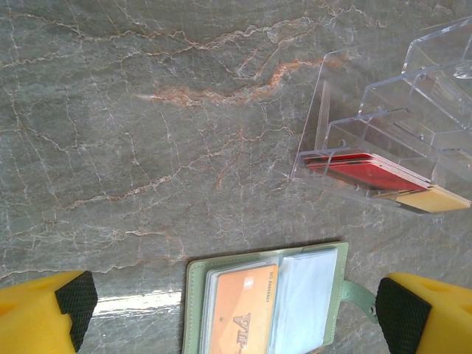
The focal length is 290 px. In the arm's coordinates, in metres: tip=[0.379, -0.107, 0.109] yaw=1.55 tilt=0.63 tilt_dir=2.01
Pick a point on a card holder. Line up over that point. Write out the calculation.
Card holder: at (335, 296)
Spot straight below the gripper: (148, 212)
Gap right in the picture ≈ 0.166 m
Gap up in the picture ≈ -0.112 m
Picture right, in the arm's axes = (cos(yaw), sin(yaw)) = (cos(1.55), sin(1.55)) = (0.021, 1.000)
Picture up, in the arm's axes = (-sin(yaw), cos(yaw)) = (-1.000, 0.021)
Move = gap right * picture right + gap up * picture up = 0.166 * (0.021, 1.000) + (-0.112) * (-1.000, 0.021) = (0.115, 0.164) m
New position = tip + move = (0.379, -0.107) + (0.115, 0.164) = (0.494, 0.057) m
Distance to move = sqrt(0.115^2 + 0.164^2) = 0.200 m
Lined up already (within 0.02 m)? 0.200 >= 0.02, so no
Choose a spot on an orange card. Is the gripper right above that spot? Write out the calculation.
Orange card: at (240, 310)
Spot straight below the gripper: (148, 212)
Gap right in the picture ≈ 0.057 m
Gap up in the picture ≈ -0.083 m
Picture right, in the arm's axes = (cos(yaw), sin(yaw)) = (cos(1.55), sin(1.55)) = (0.021, 1.000)
Picture up, in the arm's axes = (-sin(yaw), cos(yaw)) = (-1.000, 0.021)
Move = gap right * picture right + gap up * picture up = 0.057 * (0.021, 1.000) + (-0.083) * (-1.000, 0.021) = (0.084, 0.055) m
New position = tip + move = (0.379, -0.107) + (0.084, 0.055) = (0.463, -0.052) m
Distance to move = sqrt(0.084^2 + 0.055^2) = 0.100 m
Lined up (within 0.02 m)? 0.100 >= 0.02, so no
